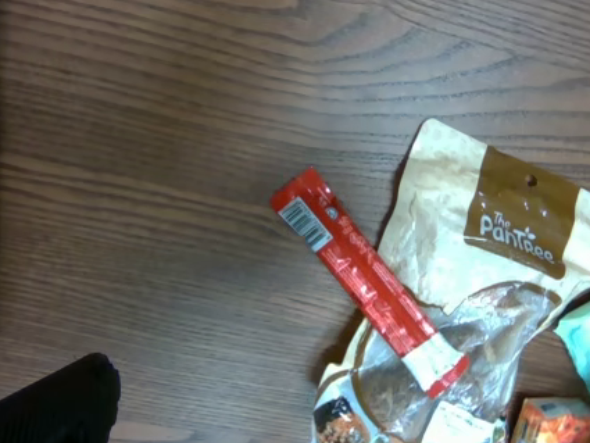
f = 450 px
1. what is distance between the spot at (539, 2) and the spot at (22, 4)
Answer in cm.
They're about 28.1 centimetres apart.
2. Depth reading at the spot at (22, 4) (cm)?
That's 25.0 centimetres.
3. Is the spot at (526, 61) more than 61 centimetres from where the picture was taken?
Nope
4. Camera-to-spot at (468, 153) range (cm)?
About 25.9 centimetres from the camera.
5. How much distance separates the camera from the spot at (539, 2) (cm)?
24.3 centimetres or so.
